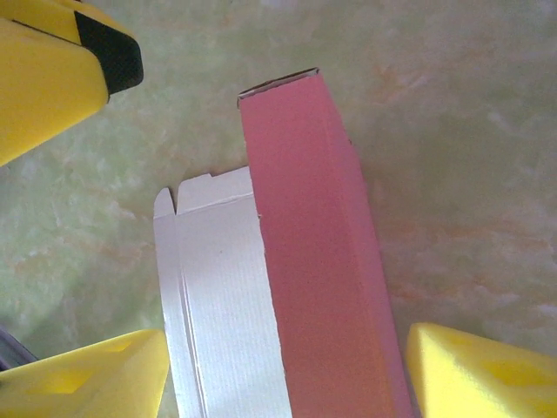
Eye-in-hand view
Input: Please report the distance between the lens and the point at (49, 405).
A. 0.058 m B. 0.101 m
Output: A. 0.058 m
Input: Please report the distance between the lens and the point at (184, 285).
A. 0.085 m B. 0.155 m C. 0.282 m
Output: C. 0.282 m
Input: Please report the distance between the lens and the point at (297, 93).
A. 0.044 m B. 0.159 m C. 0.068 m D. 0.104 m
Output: D. 0.104 m
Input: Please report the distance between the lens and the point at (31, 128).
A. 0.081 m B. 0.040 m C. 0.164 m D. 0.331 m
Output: A. 0.081 m
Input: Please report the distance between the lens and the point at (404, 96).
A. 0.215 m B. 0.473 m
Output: A. 0.215 m
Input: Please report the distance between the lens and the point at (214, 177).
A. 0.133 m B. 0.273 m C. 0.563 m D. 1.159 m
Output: B. 0.273 m
